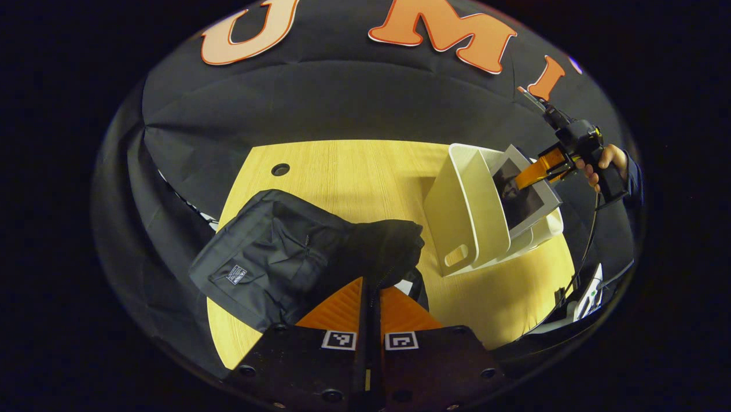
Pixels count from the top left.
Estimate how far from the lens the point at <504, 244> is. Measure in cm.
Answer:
Roughly 25.0cm.
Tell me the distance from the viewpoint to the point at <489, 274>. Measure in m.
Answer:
About 0.347m from the camera.
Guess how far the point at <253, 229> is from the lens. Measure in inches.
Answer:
12.7in or so.
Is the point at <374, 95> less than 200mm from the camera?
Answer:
no
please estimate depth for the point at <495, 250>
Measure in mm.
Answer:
About 271mm from the camera.
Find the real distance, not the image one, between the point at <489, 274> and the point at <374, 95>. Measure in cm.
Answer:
Approximately 59.1cm.
